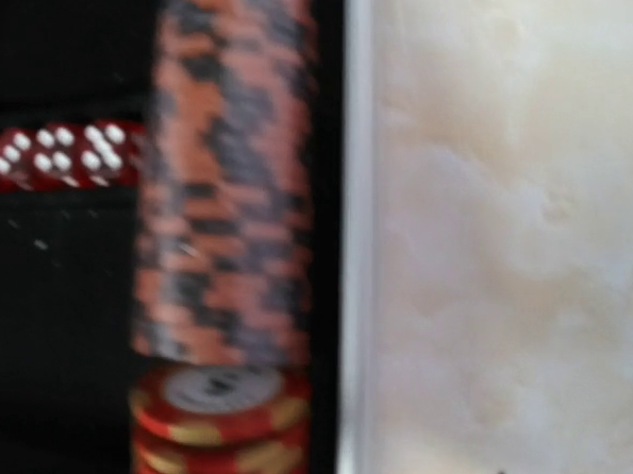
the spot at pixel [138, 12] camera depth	14.4 centimetres
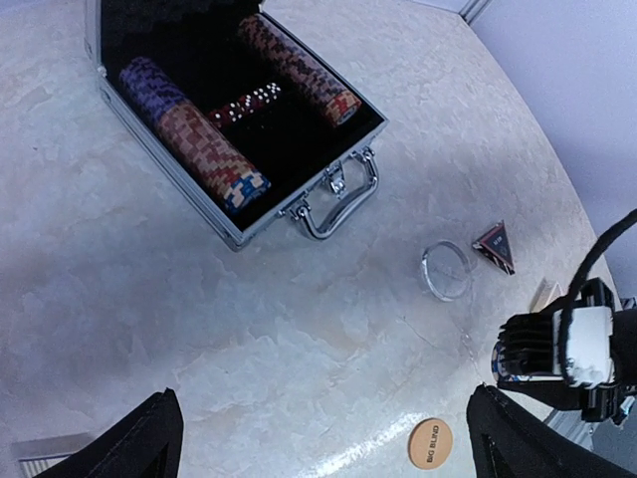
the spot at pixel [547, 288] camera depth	39.0 centimetres
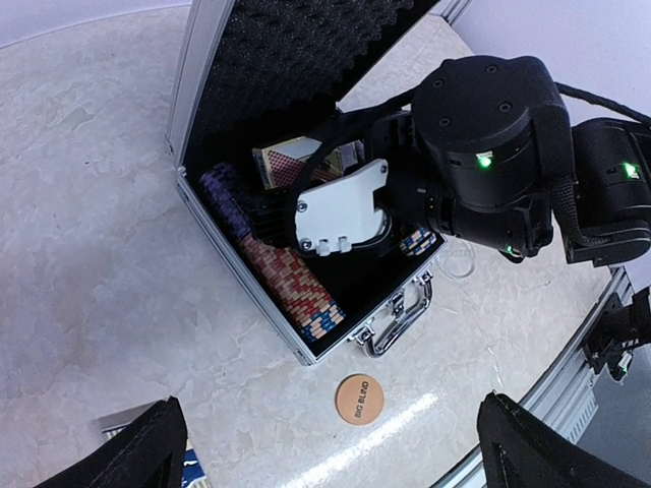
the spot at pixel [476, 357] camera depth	37.7 centimetres
